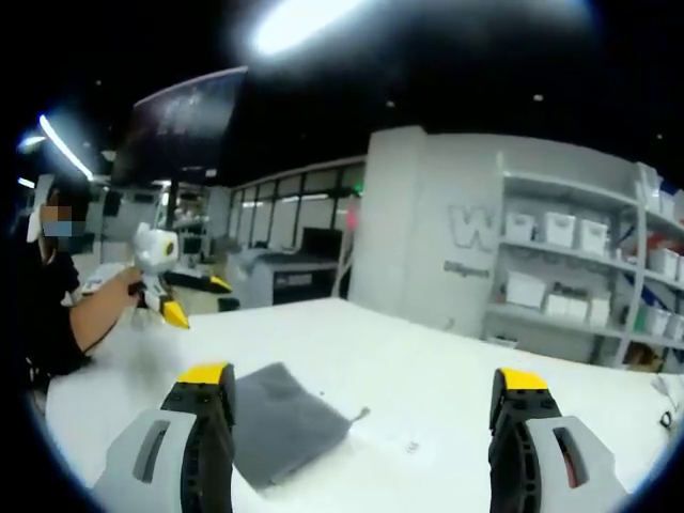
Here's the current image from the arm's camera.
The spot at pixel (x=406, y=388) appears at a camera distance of 43.6 cm.
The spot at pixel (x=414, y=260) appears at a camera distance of 258.8 cm.
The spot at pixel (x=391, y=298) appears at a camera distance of 263.5 cm.
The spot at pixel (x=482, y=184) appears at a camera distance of 212.3 cm.
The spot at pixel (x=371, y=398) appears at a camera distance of 39.5 cm.
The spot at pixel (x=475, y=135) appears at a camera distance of 211.1 cm.
